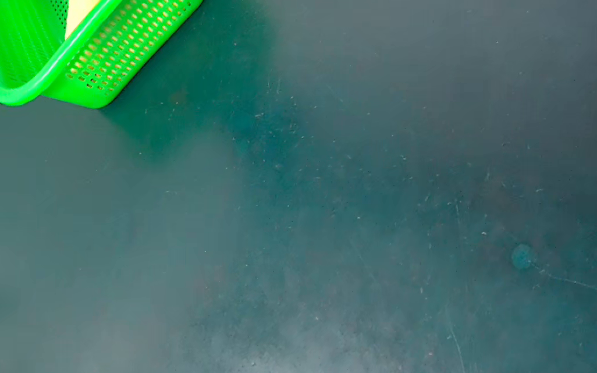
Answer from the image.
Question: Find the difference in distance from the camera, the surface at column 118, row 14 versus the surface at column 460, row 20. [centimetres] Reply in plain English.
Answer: The distance from the camera to the surface at column 118, row 14 exceeds that to the surface at column 460, row 20 by 5.5 cm.

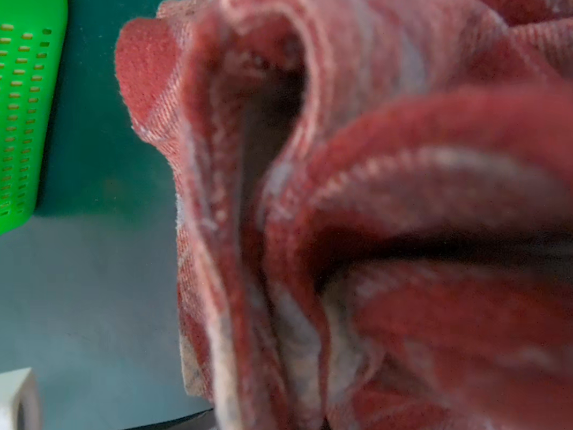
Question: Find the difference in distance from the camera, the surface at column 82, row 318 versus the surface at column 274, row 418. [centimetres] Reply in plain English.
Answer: The distance from the camera to the surface at column 82, row 318 exceeds that to the surface at column 274, row 418 by 23.6 cm.

